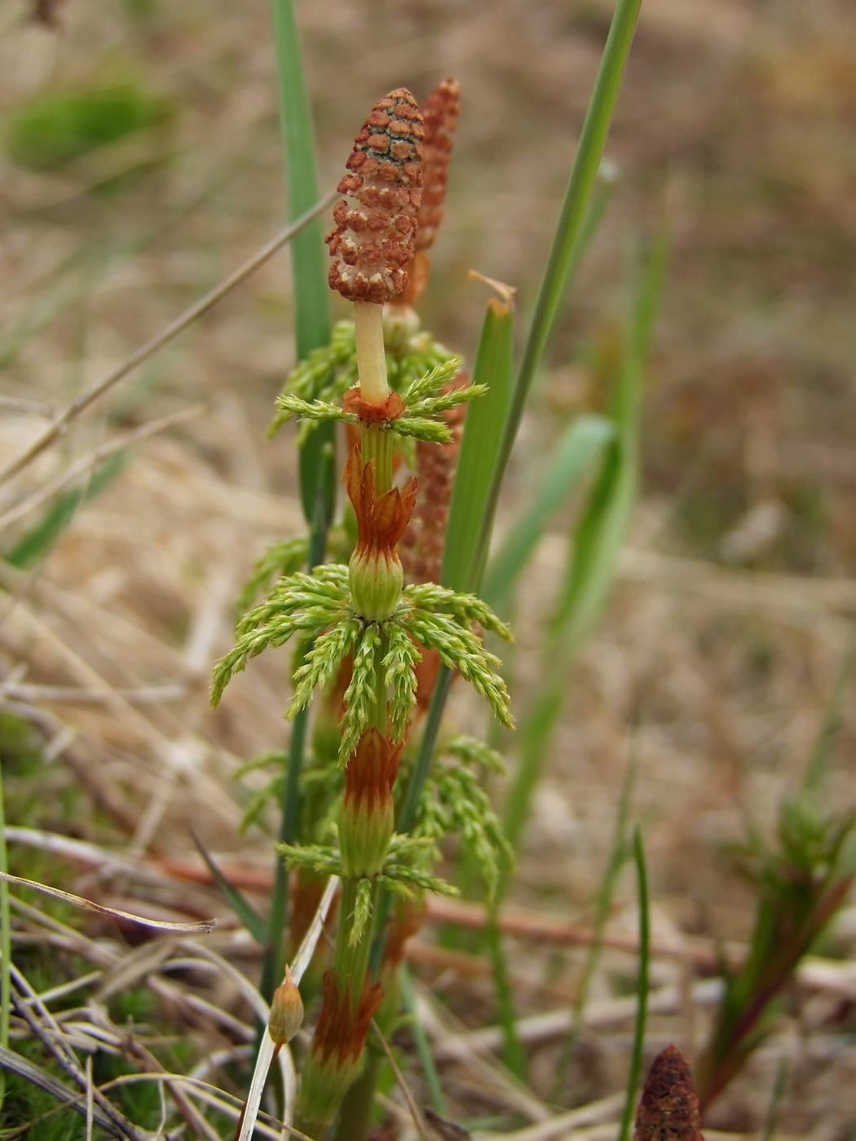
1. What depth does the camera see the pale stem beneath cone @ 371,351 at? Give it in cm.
It's about 18.2 centimeters away.
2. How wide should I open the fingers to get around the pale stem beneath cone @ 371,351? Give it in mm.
Around 3 millimeters across.
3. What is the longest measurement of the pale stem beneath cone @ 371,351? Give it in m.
0.012 meters.
